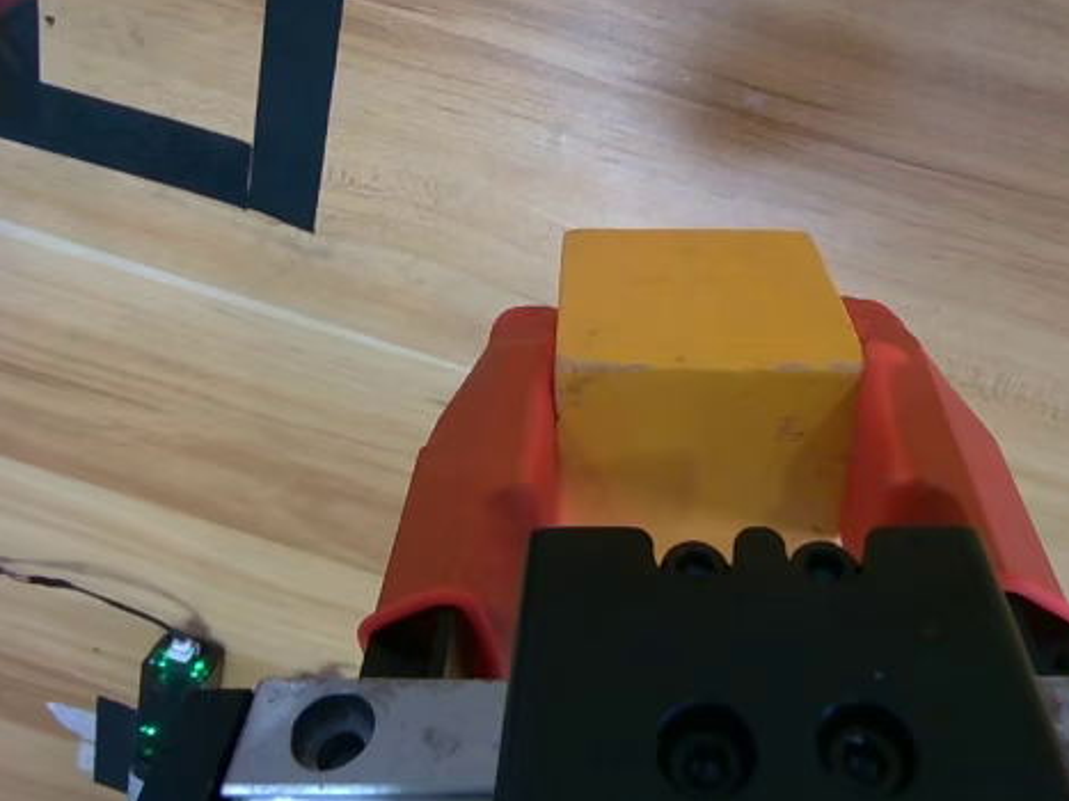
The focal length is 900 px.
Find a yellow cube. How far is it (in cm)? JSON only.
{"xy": [706, 342], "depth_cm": 12.4}
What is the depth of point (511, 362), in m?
0.126
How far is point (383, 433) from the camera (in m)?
0.277
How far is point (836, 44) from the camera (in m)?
0.211
